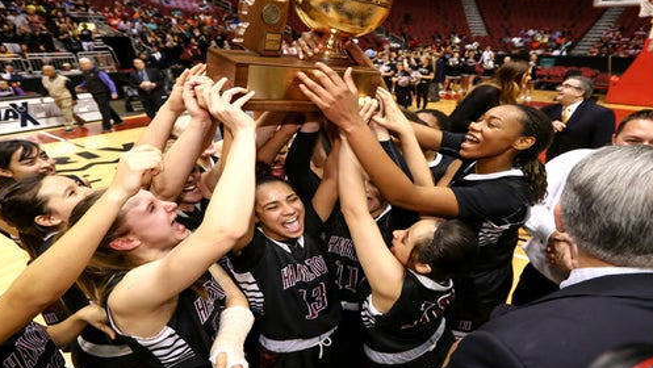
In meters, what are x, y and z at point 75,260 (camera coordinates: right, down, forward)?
(-0.68, 0.21, 1.13)

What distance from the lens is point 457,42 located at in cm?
1952

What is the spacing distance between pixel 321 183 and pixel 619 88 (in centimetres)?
1279

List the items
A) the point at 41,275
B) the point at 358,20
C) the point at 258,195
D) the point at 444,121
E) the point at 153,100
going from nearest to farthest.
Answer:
the point at 41,275, the point at 358,20, the point at 258,195, the point at 444,121, the point at 153,100

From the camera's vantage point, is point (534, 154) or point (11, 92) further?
point (11, 92)

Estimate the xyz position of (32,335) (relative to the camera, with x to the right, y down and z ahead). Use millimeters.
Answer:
(-1059, 547, 1519)

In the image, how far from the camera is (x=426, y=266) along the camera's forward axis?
1.53 metres

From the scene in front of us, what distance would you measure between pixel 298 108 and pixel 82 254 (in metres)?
0.79

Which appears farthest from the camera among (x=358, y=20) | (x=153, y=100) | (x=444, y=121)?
(x=153, y=100)

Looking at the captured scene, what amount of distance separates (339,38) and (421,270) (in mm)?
1009

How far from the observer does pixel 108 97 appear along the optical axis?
30.6 feet

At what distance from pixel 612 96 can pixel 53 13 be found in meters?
18.9

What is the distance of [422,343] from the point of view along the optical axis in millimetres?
1791

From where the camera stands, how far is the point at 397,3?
91.9ft

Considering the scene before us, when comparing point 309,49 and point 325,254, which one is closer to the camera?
point 309,49

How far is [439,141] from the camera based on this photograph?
2.51m

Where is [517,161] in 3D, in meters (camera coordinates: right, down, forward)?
(0.98, -0.12, 1.93)

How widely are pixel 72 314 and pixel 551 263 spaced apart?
2.33 metres

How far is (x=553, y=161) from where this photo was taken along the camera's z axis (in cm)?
244

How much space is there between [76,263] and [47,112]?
34.5ft

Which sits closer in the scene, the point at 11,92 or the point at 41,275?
the point at 41,275

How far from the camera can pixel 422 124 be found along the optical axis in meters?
2.69

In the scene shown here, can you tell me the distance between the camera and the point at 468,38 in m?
23.0
